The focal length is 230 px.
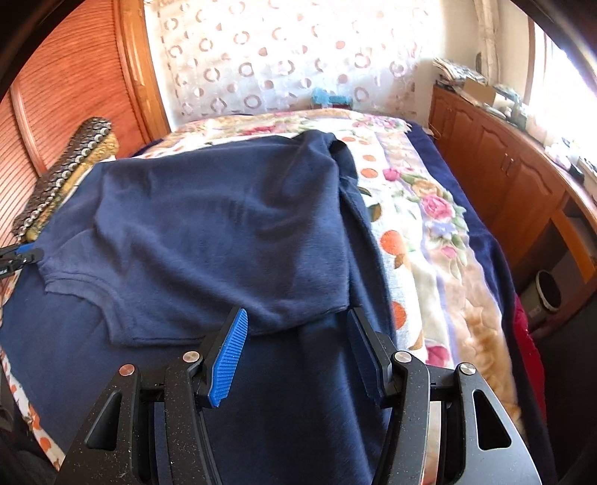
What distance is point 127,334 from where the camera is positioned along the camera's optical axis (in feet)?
0.431

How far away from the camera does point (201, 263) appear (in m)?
0.170

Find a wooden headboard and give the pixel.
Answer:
[75,93]

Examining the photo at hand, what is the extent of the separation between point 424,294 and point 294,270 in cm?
41.6

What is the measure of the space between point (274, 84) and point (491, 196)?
5.835 feet

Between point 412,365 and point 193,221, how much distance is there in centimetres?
19.9

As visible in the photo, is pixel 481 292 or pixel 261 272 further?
pixel 481 292

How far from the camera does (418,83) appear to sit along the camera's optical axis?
131.5cm

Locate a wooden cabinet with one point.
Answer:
(504,175)

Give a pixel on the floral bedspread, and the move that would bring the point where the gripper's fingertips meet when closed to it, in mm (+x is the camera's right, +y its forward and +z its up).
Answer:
(422, 224), offset (343, 452, 121)

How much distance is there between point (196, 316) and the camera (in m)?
0.144

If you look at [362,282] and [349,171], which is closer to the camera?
[362,282]

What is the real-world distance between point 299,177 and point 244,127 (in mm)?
1125

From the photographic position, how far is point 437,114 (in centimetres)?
136.2

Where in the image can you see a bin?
[547, 295]

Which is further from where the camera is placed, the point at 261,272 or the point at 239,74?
the point at 239,74

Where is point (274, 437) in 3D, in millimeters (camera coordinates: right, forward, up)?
(-14, 101, -103)

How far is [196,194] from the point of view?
0.701 feet

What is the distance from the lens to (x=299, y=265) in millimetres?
149

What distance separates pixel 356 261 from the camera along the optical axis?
16.1 cm

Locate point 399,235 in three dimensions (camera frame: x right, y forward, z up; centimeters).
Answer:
(8.6, 18.5, 1.6)
